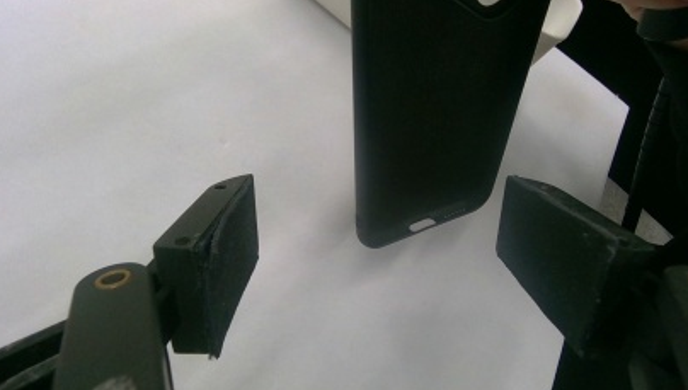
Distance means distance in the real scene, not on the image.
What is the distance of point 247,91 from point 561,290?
0.221m

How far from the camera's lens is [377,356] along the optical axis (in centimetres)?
19.5

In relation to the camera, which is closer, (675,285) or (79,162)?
(675,285)

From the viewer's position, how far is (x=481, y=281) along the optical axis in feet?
0.798

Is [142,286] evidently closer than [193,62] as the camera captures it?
Yes

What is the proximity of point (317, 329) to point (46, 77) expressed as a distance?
204 mm

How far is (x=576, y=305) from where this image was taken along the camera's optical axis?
77mm

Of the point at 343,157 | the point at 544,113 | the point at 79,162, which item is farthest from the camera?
the point at 544,113

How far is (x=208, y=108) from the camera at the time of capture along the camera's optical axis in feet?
0.757

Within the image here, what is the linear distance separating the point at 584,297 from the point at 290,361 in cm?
14.1

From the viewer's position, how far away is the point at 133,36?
23.6 centimetres

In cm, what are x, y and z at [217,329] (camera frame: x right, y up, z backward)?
(-2.6, -2.8, -7.6)

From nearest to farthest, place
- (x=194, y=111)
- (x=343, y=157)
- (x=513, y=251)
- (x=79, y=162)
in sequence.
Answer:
1. (x=513, y=251)
2. (x=79, y=162)
3. (x=194, y=111)
4. (x=343, y=157)

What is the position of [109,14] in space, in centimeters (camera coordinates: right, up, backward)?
(-15.3, 11.8, -23.8)

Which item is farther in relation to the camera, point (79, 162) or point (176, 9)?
point (176, 9)

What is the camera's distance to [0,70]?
0.195 meters

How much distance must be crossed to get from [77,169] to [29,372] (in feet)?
0.530

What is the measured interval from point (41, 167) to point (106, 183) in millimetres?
30

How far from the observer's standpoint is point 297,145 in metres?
0.242

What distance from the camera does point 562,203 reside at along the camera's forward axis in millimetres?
84

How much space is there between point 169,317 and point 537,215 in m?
0.084

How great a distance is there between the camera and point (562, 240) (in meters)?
0.081

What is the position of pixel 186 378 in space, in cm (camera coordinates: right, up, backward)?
(-6.9, -8.0, -16.0)
